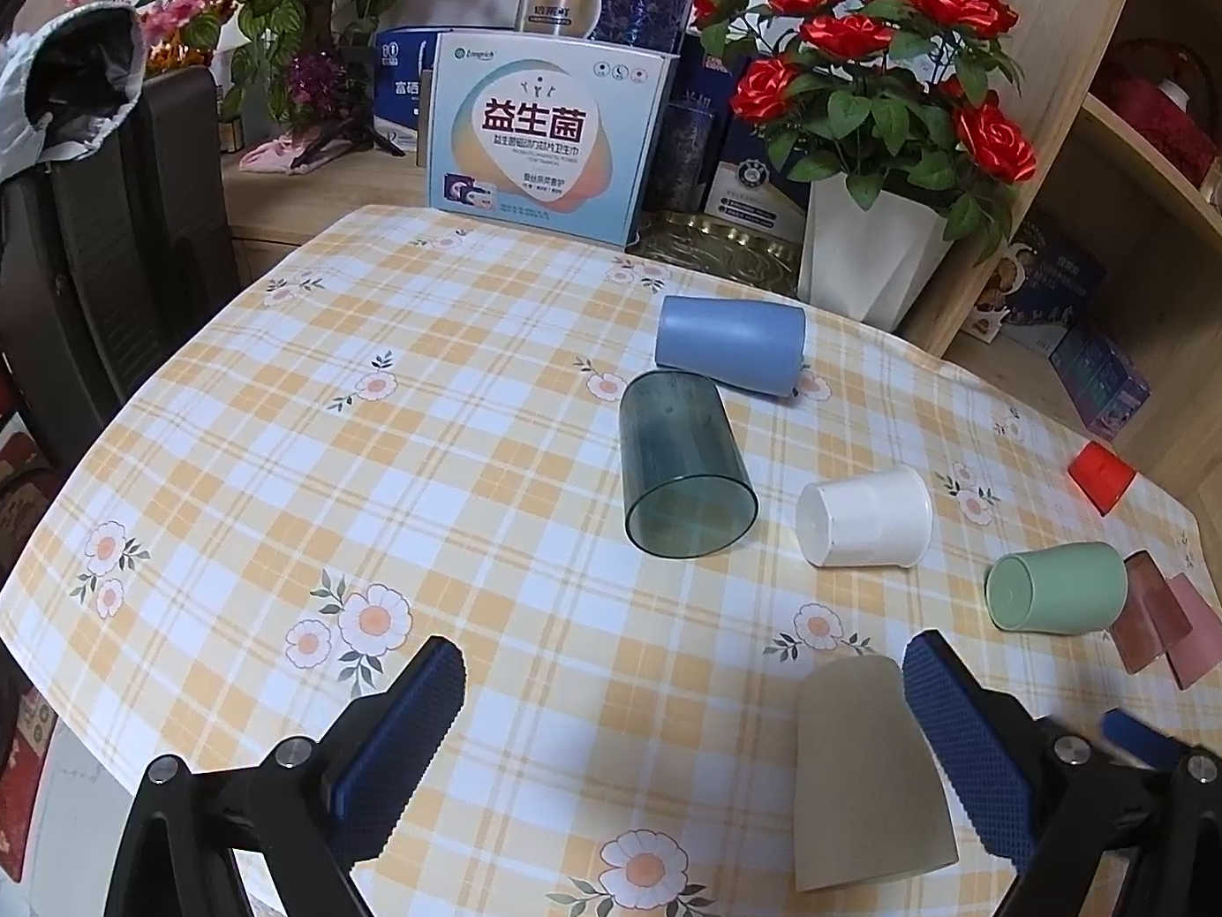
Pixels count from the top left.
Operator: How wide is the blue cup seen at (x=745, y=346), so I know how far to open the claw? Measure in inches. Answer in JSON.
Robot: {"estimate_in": 2.5}
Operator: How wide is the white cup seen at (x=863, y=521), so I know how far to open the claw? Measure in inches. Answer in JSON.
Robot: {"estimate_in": 2.1}
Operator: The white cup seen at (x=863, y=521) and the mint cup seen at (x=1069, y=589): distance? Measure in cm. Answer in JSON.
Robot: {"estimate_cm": 17.2}
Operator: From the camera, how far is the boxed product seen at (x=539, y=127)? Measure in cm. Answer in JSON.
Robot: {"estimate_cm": 49.9}
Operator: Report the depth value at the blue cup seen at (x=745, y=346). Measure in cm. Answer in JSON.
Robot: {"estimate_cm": 38.3}
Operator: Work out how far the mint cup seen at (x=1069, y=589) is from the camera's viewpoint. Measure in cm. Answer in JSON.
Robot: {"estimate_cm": 30.1}
